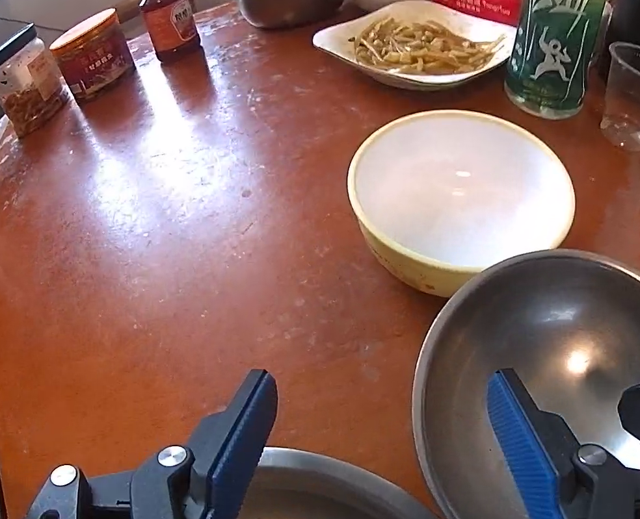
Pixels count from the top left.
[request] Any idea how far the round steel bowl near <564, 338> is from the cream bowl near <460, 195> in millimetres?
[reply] 113 millimeters.
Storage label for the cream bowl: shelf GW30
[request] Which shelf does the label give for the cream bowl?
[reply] The label says the cream bowl goes on shelf GW30.
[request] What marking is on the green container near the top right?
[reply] A white human-like figure
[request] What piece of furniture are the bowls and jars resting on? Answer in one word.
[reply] Table
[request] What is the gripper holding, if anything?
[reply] The gripper isn't holding anything; its jaws are open and apart.
